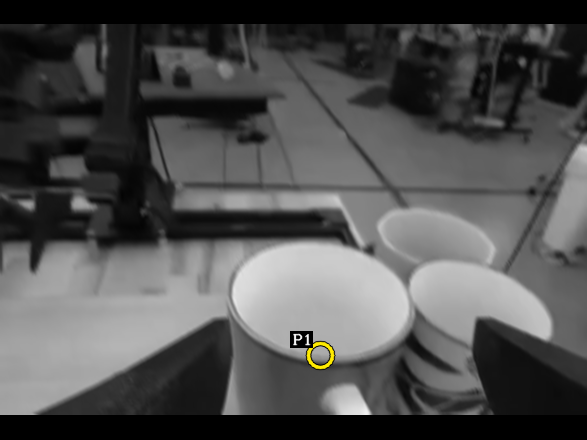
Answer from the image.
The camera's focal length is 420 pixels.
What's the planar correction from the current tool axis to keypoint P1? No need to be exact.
Left 1 centimetre / down 5 centimetres.

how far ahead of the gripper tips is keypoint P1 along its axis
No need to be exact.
6 centimetres.

